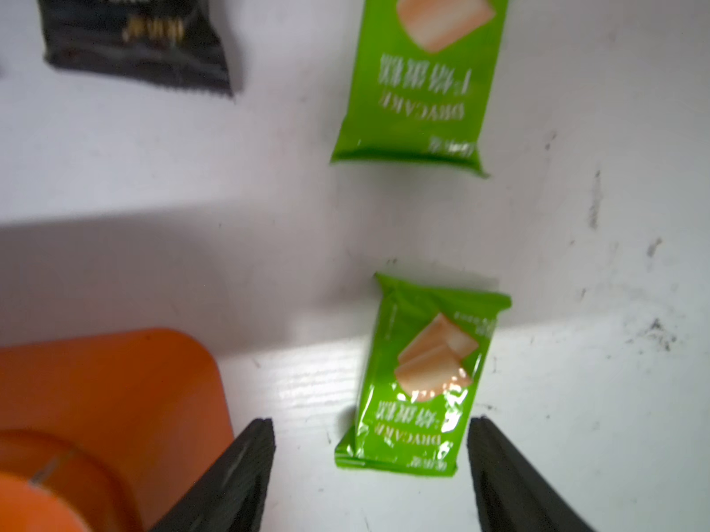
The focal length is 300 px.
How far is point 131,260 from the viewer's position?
0.113 m

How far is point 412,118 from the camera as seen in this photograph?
0.093 metres

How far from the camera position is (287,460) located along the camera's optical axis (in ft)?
0.440

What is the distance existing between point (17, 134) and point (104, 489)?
0.356 feet

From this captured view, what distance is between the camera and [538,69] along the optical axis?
10.4 cm

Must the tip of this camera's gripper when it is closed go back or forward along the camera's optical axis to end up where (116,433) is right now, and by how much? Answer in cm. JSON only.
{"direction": "back", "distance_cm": 1.8}

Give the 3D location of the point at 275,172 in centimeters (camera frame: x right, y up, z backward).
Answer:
(-2.8, 3.1, -10.9)

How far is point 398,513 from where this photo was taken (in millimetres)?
142

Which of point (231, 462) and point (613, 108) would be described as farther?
point (613, 108)

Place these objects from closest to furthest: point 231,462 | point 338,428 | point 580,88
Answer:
point 231,462
point 580,88
point 338,428

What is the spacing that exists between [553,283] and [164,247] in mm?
153

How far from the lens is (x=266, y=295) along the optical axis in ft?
0.388

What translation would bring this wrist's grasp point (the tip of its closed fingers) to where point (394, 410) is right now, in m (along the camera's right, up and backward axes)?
(0.011, -0.002, -0.019)

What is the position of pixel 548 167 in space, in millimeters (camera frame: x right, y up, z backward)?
(74, 35, -111)

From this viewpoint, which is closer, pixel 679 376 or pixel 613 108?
pixel 613 108

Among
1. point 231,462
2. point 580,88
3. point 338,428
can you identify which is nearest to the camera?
point 231,462

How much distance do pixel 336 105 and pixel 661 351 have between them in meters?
0.172

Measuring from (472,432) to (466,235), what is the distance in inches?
2.56

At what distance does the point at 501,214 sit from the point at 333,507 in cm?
14.3

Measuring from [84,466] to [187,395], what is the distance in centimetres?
3.2

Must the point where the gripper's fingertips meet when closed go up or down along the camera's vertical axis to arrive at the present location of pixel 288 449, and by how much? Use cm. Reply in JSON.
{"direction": "down", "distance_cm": 2.5}

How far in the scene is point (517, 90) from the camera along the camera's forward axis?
0.345 ft

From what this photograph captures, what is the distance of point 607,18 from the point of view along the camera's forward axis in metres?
0.101

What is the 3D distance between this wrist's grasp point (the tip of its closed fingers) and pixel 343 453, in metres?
0.034

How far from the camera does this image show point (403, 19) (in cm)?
8.8

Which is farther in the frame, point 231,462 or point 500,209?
point 500,209

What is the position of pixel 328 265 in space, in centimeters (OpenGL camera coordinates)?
(-1.0, 0.0, -11.7)
